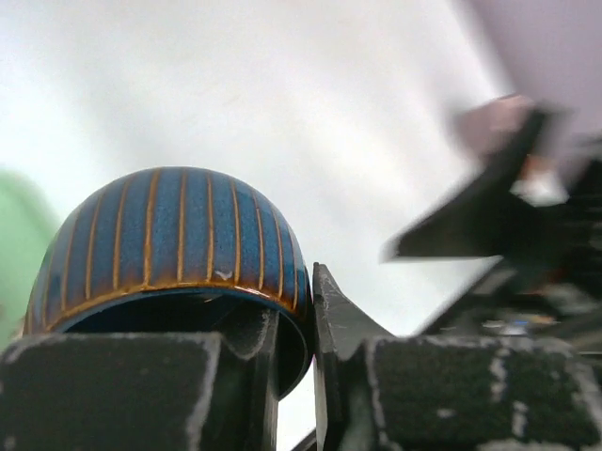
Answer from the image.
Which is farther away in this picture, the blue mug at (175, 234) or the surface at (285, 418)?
The surface at (285, 418).
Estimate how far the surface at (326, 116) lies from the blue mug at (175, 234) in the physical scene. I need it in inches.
18.6 inches.
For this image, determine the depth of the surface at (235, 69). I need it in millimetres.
491 millimetres.
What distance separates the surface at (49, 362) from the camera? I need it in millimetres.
33 millimetres.
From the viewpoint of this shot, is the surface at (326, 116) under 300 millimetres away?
Nope.
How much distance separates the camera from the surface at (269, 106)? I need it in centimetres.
50.3 centimetres.
